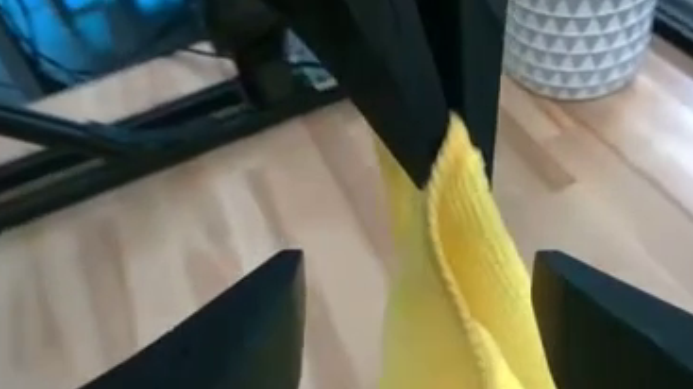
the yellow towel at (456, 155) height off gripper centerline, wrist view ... up 1.4 centimetres
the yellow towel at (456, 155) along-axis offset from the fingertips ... 2.6 centimetres
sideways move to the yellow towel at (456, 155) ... right 0.6 centimetres
